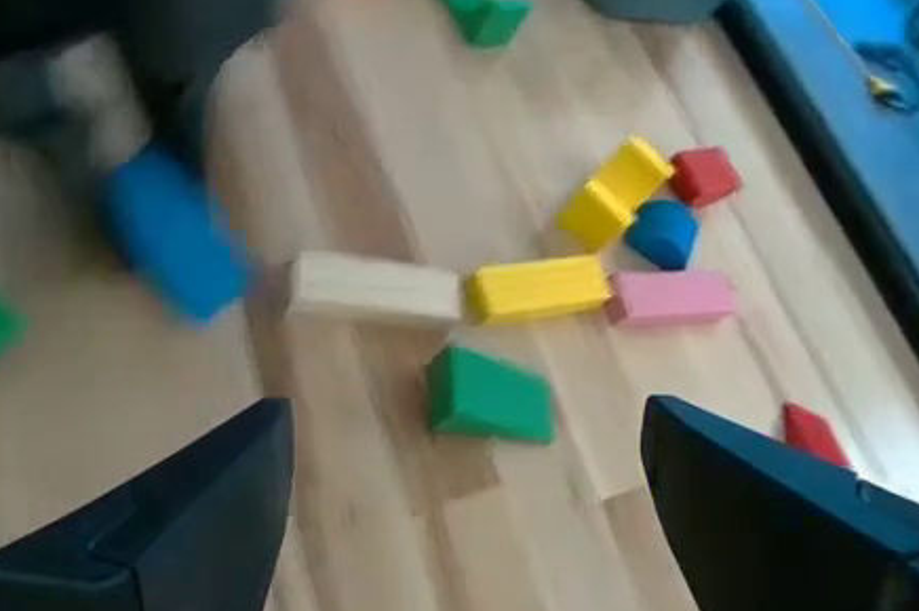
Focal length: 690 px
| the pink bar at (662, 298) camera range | 34.6 cm |
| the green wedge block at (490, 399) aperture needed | 3.2 cm |
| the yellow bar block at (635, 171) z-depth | 37.0 cm |
